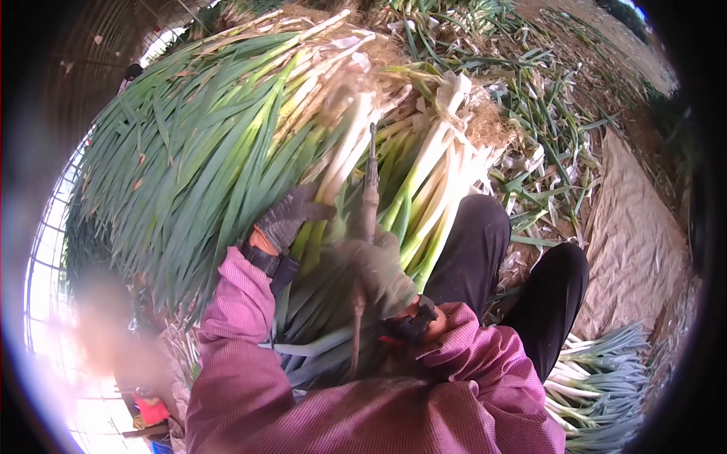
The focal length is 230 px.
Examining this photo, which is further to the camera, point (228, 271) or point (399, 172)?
point (399, 172)

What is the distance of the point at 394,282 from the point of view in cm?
26.1

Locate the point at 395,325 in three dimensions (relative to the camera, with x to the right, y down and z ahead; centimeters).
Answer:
(5.3, 13.5, 27.6)

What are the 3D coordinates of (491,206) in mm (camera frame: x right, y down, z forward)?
(253, -26, 373)

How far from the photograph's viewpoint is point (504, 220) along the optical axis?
0.38m

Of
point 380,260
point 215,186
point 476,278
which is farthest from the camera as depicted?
point 215,186

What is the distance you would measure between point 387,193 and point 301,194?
0.23m

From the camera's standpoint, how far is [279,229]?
334 mm

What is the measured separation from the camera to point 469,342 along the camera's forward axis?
233 millimetres

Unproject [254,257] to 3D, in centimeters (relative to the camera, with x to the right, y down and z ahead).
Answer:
(-15.0, 5.4, 32.4)

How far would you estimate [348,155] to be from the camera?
1.250 ft

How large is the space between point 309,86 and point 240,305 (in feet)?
1.52

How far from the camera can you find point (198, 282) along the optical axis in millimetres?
473

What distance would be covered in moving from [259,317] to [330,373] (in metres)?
0.16

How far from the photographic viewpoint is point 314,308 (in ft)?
1.32

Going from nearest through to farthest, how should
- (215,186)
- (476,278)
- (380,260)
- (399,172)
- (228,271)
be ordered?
(380,260) < (228,271) < (476,278) < (215,186) < (399,172)

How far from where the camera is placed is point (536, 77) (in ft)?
2.21

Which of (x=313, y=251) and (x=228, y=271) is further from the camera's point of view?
(x=313, y=251)

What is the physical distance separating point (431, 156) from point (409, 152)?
0.11 m

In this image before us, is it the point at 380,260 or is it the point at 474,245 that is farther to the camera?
the point at 474,245

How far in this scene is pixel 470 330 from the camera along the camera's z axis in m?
0.24

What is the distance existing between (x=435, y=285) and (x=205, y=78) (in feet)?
2.02

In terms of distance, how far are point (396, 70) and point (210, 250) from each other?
621 millimetres
